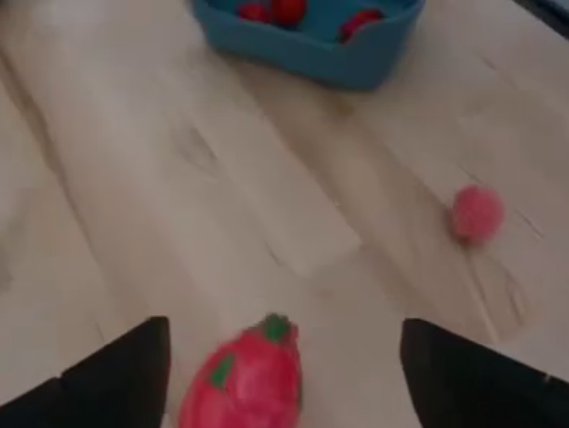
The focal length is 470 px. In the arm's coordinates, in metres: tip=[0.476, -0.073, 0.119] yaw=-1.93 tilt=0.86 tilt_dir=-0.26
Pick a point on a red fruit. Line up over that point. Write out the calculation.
Red fruit: pixel (240, 404)
Going straight down, the gripper lands at: (298, 418)
Error right in the picture ≈ -0.022 m
Error up in the picture ≈ 0.004 m
Picture right, in the arm's axes = (cos(yaw), sin(yaw)) = (cos(-1.93), sin(-1.93)) = (-0.352, -0.936)
Picture up, in the arm's axes = (-sin(yaw), cos(yaw)) = (0.936, -0.352)
Move = error right · picture right + error up · picture up = -0.022 · (-0.352, -0.936) + 0.004 · (0.936, -0.352) = (0.011, 0.019) m
New position = tip + move = (0.476, -0.073) + (0.011, 0.019) = (0.487, -0.054) m
Length of the move = √(0.011² + 0.019²) = 0.022 m
Already lined up (within 0.02 m)? 0.022 ≥ 0.02, so no
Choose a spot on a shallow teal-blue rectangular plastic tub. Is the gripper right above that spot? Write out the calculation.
Shallow teal-blue rectangular plastic tub: pixel (353, 64)
Going straight down, the gripper lands at: (298, 418)
Error right in the picture ≈ 0.044 m
Error up in the picture ≈ 0.199 m
Picture right, in the arm's axes = (cos(yaw), sin(yaw)) = (cos(-1.93), sin(-1.93)) = (-0.352, -0.936)
Picture up, in the arm's axes = (-sin(yaw), cos(yaw)) = (0.936, -0.352)
Move = error right · picture right + error up · picture up = 0.044 · (-0.352, -0.936) + 0.199 · (0.936, -0.352) = (0.171, -0.111) m
New position = tip + move = (0.476, -0.073) + (0.171, -0.111) = (0.647, -0.184) m
Length of the move = √(0.171² + (-0.111)²) = 0.204 m
Lined up (within 0.02 m)? 0.204 ≥ 0.02, so no
